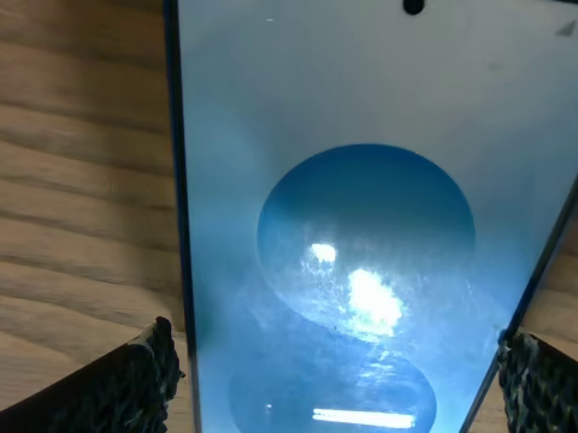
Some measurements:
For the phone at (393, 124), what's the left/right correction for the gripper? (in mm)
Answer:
right: 10
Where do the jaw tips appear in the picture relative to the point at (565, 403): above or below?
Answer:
above
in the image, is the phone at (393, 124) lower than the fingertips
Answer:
no
